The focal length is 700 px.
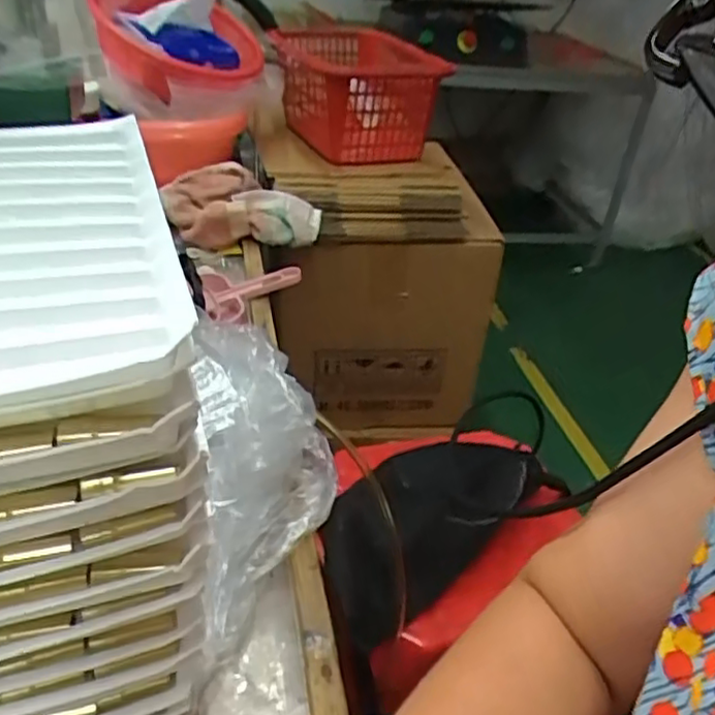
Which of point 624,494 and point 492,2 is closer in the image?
point 624,494

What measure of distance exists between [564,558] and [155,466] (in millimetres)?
202

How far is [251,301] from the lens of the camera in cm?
72.6

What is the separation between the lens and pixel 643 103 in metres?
2.135

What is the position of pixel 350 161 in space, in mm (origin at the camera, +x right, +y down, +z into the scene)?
(-9, -264, 946)

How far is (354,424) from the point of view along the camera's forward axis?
107.7 centimetres

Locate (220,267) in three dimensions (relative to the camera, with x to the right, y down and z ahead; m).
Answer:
(-0.164, -0.108, 0.837)

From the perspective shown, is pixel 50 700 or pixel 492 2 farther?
pixel 492 2

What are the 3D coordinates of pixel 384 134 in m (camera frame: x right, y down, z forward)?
(0.036, -0.294, 0.926)

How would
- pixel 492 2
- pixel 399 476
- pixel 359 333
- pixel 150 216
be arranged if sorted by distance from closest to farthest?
1. pixel 150 216
2. pixel 399 476
3. pixel 359 333
4. pixel 492 2

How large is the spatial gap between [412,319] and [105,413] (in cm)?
73.0

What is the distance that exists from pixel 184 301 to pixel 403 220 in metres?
0.647

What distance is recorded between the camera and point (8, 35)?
475 millimetres

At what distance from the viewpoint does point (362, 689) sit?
658mm

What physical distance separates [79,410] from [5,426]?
0.088 ft

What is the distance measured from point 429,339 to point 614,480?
27.17 inches

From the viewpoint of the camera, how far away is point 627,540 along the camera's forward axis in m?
0.322

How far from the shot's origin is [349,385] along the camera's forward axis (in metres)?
1.036

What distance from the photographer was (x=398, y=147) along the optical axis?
3.109 feet

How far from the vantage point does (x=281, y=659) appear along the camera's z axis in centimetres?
43.1

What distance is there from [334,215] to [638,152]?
1456 millimetres

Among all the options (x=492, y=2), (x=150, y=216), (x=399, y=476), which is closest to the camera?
(x=150, y=216)

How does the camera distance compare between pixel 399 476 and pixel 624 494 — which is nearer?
pixel 624 494
